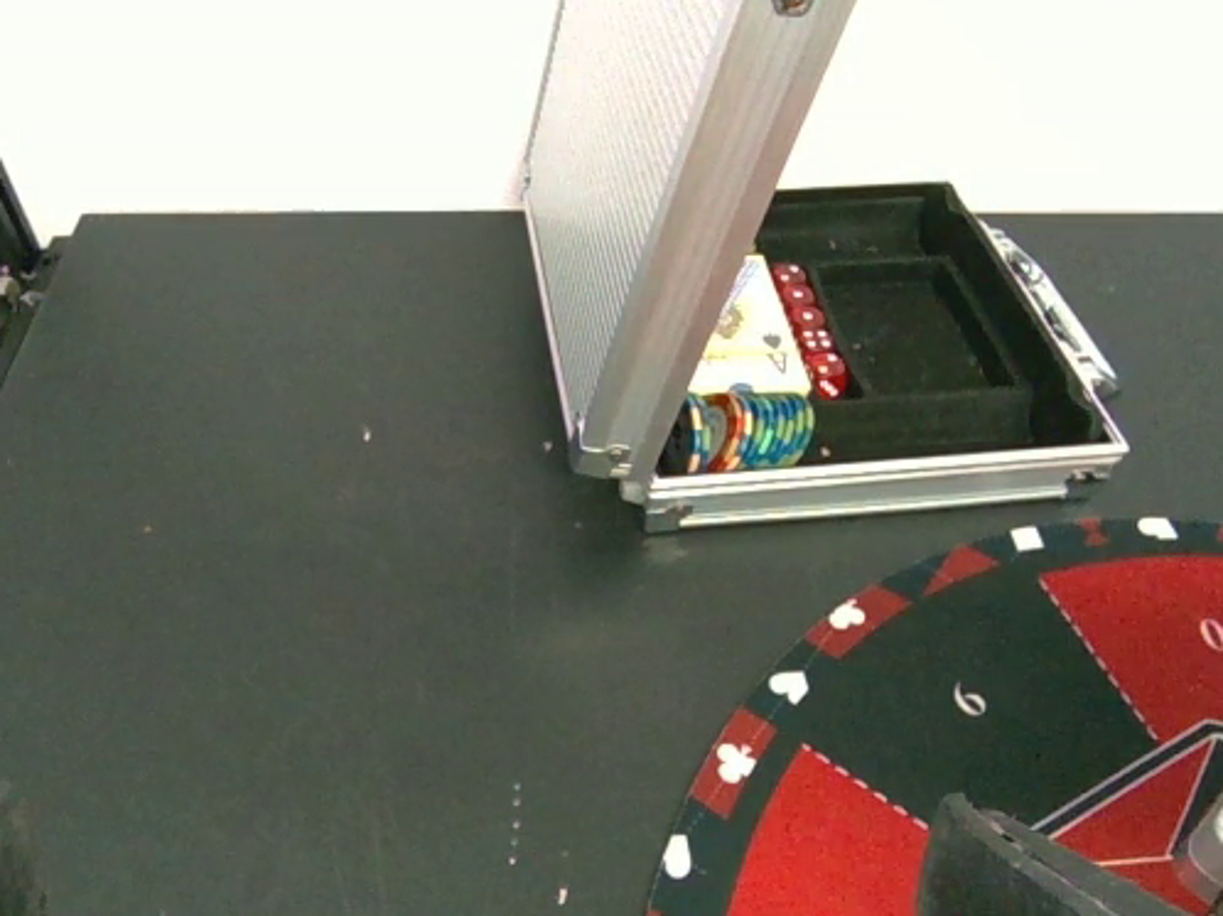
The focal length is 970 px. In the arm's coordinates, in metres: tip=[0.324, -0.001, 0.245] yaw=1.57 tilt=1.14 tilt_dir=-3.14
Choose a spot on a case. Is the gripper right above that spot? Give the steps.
Case: pixel (693, 50)
Where the gripper would land: below the picture
Error right in the picture ≈ 0.057 m
Error up in the picture ≈ 0.244 m
Picture right, in the arm's axes = (cos(yaw), sin(yaw)) = (cos(1.57), sin(1.57)) = (0.001, 1.000)
Picture up, in the arm's axes = (-sin(yaw), cos(yaw)) = (-1.000, 0.001)
Move = error right × picture right + error up × picture up = 0.057 × (0.001, 1.000) + 0.244 × (-1.000, 0.001) = (-0.244, 0.057) m
Goal = tip + move = (0.324, -0.001) + (-0.244, 0.057) = (0.080, 0.056) m
Distance to move = √((-0.244)² + 0.057²) = 0.251 m
Lined up (within 0.02 m)? 0.251 ≥ 0.02, so no
